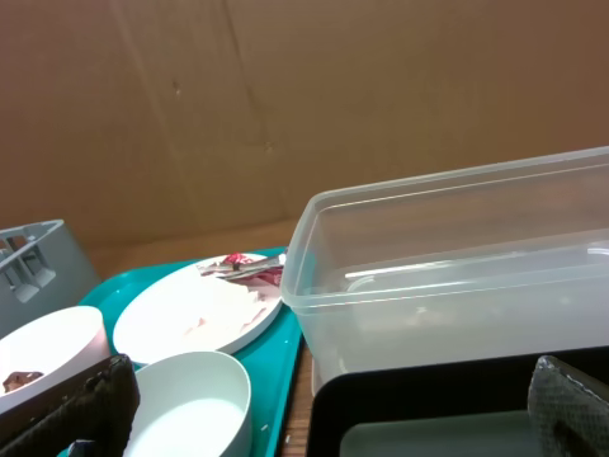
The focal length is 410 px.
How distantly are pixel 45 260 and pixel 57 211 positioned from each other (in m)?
0.22

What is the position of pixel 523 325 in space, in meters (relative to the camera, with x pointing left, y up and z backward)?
(-0.145, -0.064, -0.262)

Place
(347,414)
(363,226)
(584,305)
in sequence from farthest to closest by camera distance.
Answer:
(363,226) > (347,414) > (584,305)

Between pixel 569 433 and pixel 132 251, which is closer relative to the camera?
pixel 569 433

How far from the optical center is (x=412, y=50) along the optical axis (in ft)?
1.68

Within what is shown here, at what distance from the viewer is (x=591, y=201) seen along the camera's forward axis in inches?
14.77

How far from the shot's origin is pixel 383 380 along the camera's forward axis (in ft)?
0.88

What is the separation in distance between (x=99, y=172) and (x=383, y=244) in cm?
47.4

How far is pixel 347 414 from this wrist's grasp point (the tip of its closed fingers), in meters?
0.21

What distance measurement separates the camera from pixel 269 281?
1.426 ft

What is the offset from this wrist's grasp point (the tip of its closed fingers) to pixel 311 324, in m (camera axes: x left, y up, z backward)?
(0.001, -0.029, -0.177)

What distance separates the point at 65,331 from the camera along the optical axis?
1.449ft

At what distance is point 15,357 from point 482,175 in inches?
19.16

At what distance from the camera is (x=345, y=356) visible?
0.29m

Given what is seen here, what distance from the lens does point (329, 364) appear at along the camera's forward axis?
0.988ft

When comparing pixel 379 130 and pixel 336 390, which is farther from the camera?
pixel 379 130

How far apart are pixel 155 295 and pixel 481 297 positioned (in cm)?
37.9

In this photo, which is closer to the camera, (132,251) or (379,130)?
(379,130)

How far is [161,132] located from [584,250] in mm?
558

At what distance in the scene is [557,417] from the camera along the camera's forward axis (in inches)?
3.16

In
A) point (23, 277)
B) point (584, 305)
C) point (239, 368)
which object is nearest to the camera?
point (584, 305)

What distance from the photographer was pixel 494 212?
401 millimetres

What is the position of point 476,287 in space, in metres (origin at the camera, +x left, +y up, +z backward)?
(-0.105, -0.036, -0.243)

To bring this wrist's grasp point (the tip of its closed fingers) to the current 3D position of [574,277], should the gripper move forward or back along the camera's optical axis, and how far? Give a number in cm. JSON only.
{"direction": "forward", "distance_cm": 13.3}

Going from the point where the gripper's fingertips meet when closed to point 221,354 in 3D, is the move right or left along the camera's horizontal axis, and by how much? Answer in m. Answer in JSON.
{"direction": "left", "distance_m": 0.069}

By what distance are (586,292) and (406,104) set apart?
14.55 inches

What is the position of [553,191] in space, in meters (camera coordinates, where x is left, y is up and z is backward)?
(-0.239, 0.036, -0.378)
